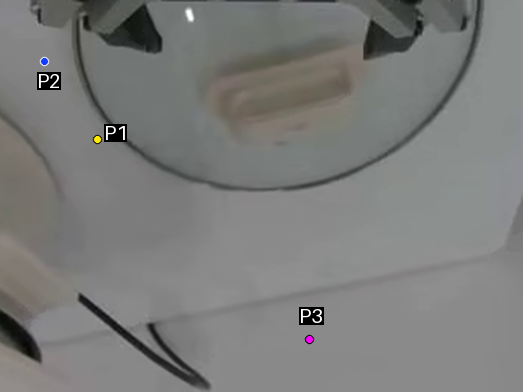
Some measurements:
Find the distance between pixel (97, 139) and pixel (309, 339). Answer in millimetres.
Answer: 344
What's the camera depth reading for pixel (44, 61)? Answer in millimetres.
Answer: 336
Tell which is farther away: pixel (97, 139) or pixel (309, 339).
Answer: pixel (309, 339)
